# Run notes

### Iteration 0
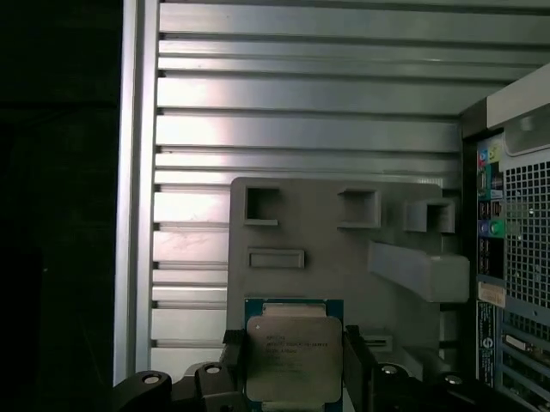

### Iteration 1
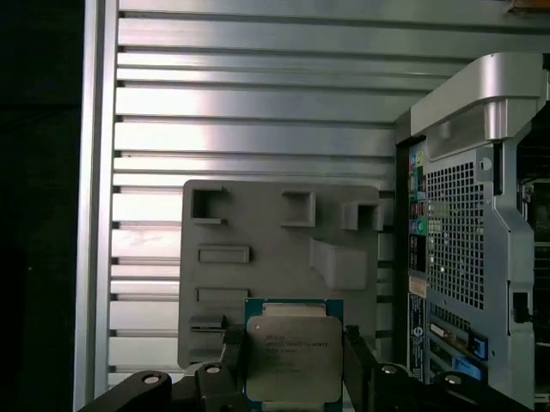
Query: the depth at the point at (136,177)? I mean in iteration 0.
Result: About 0.351 m
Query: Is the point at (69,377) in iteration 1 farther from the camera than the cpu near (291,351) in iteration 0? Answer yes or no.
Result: Yes

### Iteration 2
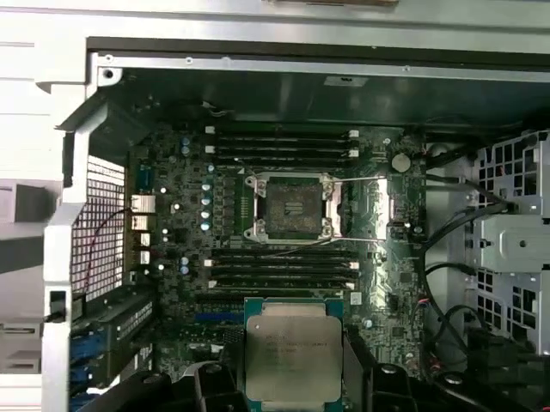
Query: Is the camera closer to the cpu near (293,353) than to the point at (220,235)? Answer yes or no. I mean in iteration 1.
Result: Yes
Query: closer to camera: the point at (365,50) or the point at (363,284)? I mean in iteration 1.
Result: The point at (363,284)
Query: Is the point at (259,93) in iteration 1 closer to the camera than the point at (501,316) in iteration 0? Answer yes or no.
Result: No
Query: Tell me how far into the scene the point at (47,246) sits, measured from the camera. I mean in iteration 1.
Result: About 1.195 m
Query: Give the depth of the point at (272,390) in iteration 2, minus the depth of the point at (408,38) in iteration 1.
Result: -0.245 m
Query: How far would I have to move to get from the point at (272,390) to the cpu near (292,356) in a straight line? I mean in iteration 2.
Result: About 0.017 m
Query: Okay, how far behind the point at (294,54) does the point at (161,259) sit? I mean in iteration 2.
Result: About 0.139 m
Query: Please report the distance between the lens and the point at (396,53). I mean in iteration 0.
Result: About 0.360 m
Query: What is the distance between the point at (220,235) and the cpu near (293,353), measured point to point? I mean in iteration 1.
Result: About 0.237 m
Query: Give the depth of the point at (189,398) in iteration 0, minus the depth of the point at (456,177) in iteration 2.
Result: -0.287 m
